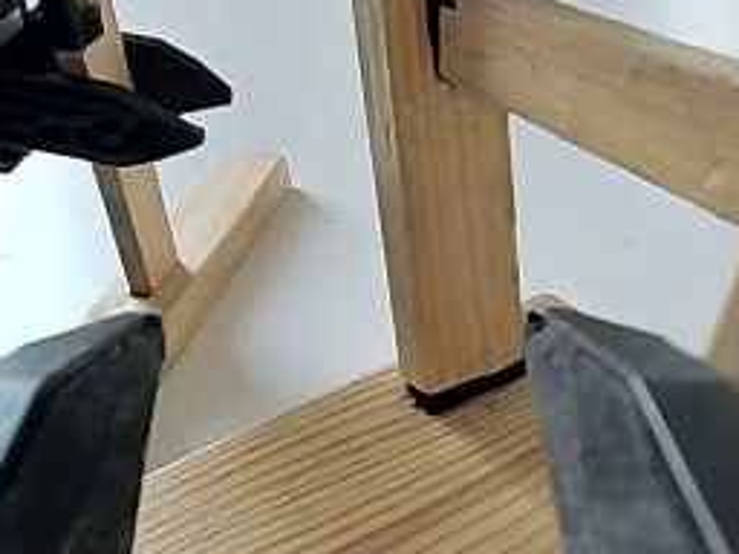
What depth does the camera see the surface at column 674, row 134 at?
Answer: 16.4 cm.
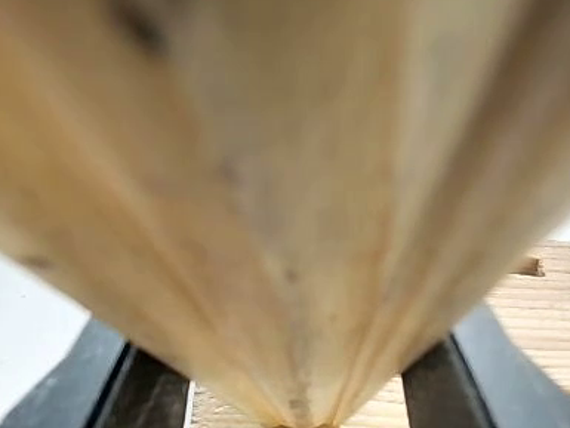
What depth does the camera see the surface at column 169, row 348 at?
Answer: 6.8 cm.
